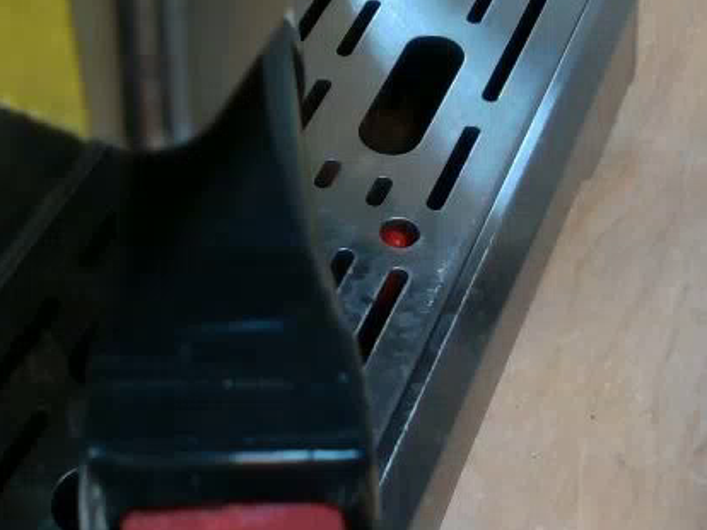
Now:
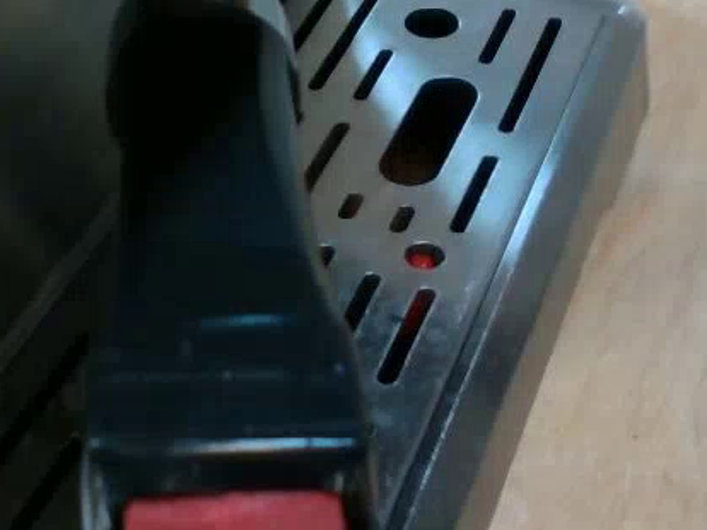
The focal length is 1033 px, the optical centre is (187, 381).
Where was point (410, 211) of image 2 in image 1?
[388, 183]
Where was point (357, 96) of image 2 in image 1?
[340, 52]
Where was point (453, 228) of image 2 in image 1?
[429, 204]
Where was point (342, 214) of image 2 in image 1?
[318, 182]
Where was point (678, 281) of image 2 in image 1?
[649, 255]
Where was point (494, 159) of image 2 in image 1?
[476, 131]
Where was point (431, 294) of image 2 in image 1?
[403, 276]
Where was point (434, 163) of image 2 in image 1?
[415, 131]
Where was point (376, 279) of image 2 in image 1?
[349, 256]
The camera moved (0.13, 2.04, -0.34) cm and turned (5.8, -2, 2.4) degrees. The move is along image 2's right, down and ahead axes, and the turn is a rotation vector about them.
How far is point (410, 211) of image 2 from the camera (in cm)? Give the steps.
Match in image 1: (388, 183)
Lens distortion: small
Without the rotation = (388, 183) rotated by (-5.8, 2, -2.4) degrees = (416, 280)
Disparity in y = 280 - 211 = 69 px
Pixels from centre = 280 - 381 = -101 px
Depth = (focal length * move down - pixels from centre * move ahead) / disparity = (1033 * 2.04 - (-101) * (-0.34)) / 69 = (2107.32 - 34.34) / 69 = 2072.98 / 69 = 30.0 cm
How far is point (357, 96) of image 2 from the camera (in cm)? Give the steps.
Match in image 1: (340, 52)
Lens distortion: small
Without the rotation = (340, 52) rotated by (-5.8, 2, -2.4) degrees = (361, 156)
Disparity in y = 156 - 96 = 60 px
Pixels from centre = 156 - 381 = -225 px
Depth = (focal length * move down - pixels from centre * move ahead) / disparity = (1033 * 2.04 - (-225) * (-0.34)) / 60 = (2107.32 - 76.5) / 60 = 2030.82 / 60 = 33.8 cm
